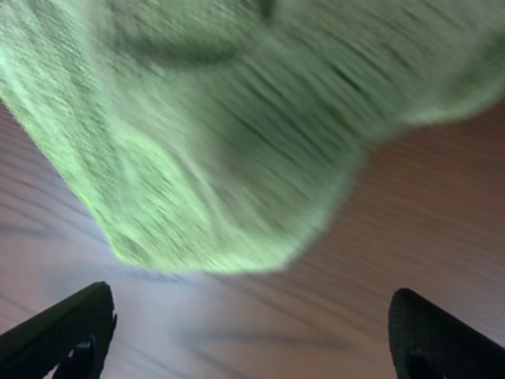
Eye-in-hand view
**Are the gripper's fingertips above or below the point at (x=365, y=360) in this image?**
above

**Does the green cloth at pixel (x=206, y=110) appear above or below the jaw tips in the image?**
above

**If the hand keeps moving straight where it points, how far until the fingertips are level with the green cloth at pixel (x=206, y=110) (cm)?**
10.4

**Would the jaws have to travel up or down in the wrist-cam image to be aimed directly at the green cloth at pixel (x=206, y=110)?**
up

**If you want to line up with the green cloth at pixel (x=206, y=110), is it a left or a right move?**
left

